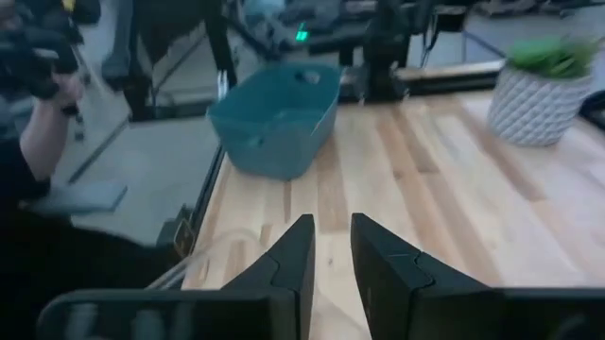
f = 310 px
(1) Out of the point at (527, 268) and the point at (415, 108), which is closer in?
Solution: The point at (527, 268)
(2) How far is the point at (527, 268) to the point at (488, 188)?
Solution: Approx. 5.8 inches
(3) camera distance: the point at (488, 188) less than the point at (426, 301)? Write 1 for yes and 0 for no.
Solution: 0
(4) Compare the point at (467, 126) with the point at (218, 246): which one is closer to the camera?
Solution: The point at (218, 246)
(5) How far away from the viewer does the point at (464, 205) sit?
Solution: Approx. 18.3 inches
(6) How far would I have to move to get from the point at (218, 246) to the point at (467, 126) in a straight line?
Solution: Approx. 21.3 inches
